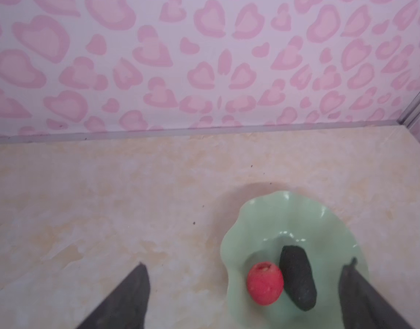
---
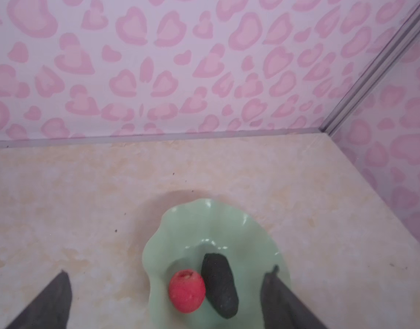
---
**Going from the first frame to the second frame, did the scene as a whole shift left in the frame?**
yes

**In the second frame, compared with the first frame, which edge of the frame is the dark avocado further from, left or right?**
right

